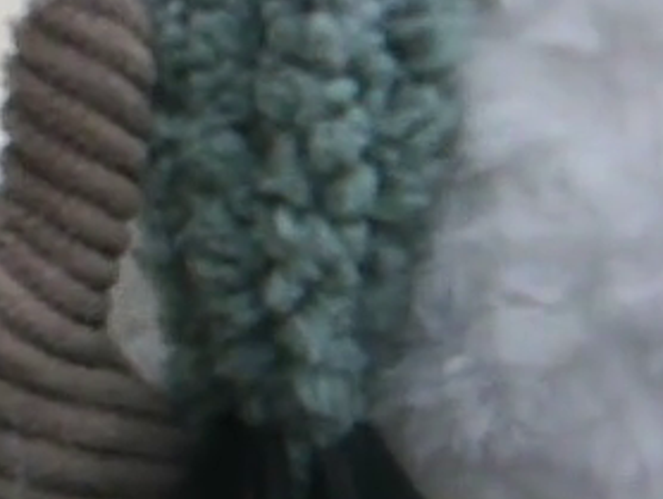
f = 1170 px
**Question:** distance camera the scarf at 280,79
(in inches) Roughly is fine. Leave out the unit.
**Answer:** 4

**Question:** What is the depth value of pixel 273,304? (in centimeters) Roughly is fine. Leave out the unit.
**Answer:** 11

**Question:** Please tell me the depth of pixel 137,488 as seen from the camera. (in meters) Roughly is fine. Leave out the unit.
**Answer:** 0.11

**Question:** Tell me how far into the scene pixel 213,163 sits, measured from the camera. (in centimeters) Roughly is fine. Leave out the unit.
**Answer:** 11

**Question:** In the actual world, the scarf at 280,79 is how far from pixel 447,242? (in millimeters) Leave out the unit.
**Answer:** 23

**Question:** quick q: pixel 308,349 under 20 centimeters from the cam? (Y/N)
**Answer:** Y

